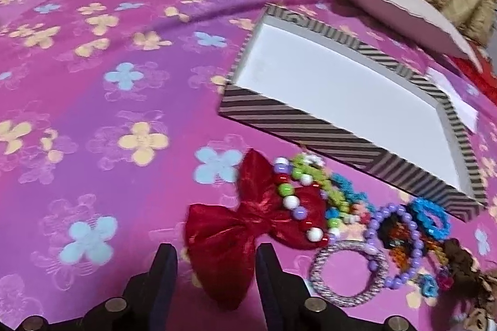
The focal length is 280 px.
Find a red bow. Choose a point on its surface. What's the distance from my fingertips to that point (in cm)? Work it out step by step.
Where the fingertips would meet: pixel (216, 252), depth ≈ 13.1 cm
Red bow: pixel (220, 236), depth ≈ 16.8 cm
Ahead = object depth - fingertip depth = 16.8 - 13.1 = 3.7 cm
Right of the fingertips ≈ 0.2 cm
Down from the fingertips ≈ 0.0 cm
Distance = √(ahead² + right² + down²) = √(3.7² + 0.2² + 0.0²) = 3.7 cm
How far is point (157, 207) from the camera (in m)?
0.191
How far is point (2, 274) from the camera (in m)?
0.140
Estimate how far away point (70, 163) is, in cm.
19.5
